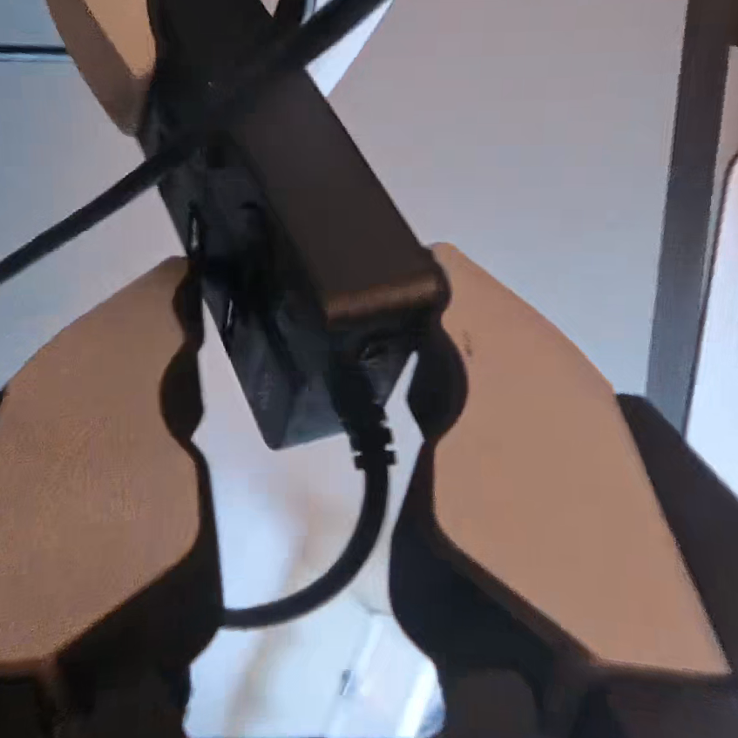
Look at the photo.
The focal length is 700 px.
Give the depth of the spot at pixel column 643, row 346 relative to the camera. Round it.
42 centimetres

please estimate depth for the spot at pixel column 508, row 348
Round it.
10 centimetres

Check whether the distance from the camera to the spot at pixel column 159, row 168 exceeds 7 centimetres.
Yes

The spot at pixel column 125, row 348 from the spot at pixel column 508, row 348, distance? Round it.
6 centimetres

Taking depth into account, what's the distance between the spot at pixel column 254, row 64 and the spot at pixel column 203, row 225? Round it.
3 centimetres

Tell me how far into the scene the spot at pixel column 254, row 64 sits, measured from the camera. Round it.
12 centimetres

